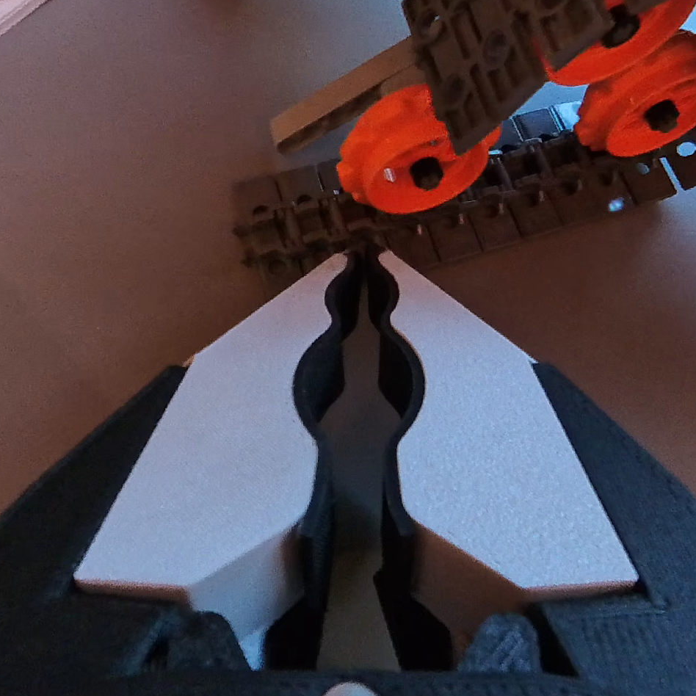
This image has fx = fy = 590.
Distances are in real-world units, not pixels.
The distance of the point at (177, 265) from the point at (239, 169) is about 1.3 inches.
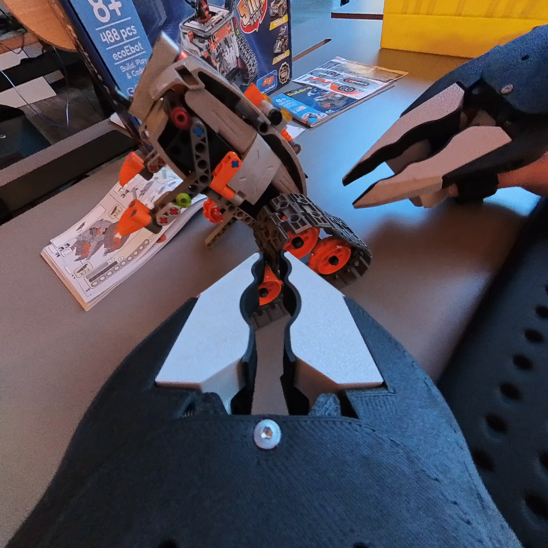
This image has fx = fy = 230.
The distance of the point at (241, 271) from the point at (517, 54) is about 9.3 inches.
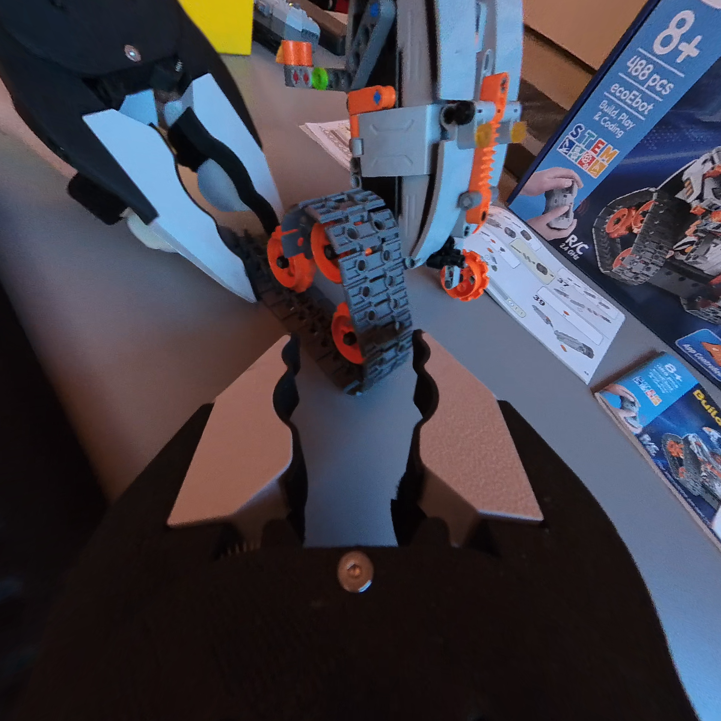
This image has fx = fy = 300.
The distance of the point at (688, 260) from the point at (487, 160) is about 10.2 inches.
